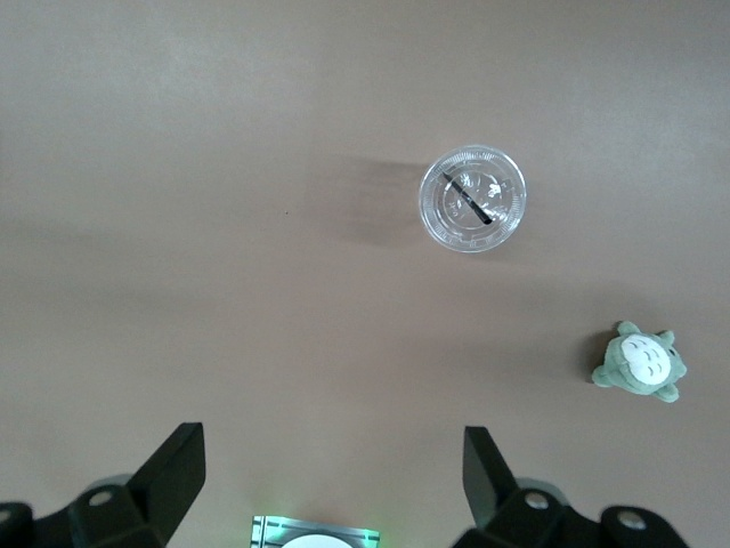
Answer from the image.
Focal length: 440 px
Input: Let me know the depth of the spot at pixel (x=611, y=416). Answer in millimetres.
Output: It's roughly 625 millimetres from the lens.
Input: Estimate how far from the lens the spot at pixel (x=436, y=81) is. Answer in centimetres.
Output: The depth is 51.1 centimetres.
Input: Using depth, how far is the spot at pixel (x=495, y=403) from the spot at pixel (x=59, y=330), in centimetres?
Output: approx 61.2 centimetres
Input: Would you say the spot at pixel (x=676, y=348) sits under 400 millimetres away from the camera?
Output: No
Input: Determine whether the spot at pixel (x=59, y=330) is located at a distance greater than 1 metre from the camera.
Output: No
